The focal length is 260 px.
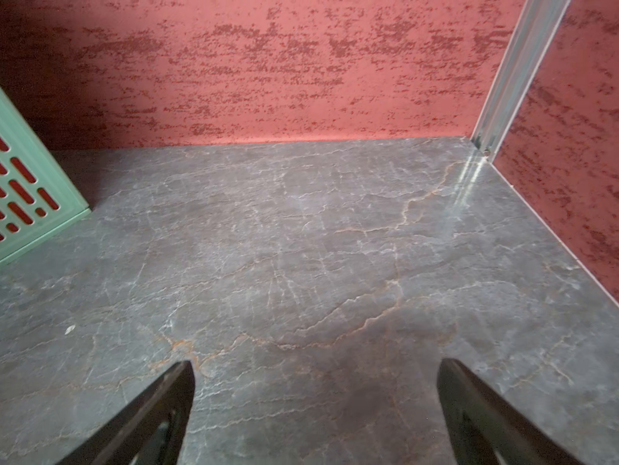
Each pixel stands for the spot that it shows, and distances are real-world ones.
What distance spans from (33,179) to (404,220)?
0.381 metres

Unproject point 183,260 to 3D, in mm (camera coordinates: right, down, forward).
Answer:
(-125, 26, 260)

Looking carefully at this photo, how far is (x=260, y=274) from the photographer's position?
0.809 feet

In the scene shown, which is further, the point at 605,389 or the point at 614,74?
the point at 614,74

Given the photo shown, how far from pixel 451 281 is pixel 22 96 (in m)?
0.621

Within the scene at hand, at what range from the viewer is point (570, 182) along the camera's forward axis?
0.313 m

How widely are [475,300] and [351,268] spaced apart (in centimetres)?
10.8

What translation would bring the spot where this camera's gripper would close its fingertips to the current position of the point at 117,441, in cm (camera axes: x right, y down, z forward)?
(-4.7, -0.3, -3.4)

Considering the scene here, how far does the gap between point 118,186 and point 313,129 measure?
29.1 centimetres

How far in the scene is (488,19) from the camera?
13.31 inches

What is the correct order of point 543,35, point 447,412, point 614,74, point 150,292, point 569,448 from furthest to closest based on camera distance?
point 543,35, point 614,74, point 150,292, point 569,448, point 447,412

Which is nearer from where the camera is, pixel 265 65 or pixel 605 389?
pixel 605 389

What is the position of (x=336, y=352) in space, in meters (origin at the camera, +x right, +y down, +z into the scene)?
(0.021, 0.084, 0.198)

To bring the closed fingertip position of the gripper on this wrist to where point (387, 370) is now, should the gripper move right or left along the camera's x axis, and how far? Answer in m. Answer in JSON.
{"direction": "right", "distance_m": 0.055}

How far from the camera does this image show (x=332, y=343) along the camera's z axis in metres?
0.203

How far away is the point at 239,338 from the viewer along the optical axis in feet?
0.679

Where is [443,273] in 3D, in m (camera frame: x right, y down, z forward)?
(0.125, 0.035, 0.242)

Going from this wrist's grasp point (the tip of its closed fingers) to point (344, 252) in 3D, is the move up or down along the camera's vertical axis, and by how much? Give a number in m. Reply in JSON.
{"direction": "up", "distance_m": 0.031}

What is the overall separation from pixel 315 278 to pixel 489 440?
0.179 meters

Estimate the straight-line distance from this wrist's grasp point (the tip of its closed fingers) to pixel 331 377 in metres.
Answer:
0.103

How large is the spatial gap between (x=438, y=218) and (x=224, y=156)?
0.300m

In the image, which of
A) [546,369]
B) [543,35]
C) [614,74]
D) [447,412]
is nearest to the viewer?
[447,412]

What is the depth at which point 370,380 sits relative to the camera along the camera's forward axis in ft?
0.607

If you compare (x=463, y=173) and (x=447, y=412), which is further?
(x=463, y=173)

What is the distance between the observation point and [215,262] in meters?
0.257

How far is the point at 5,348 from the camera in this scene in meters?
0.207

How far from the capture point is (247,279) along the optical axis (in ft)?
0.799
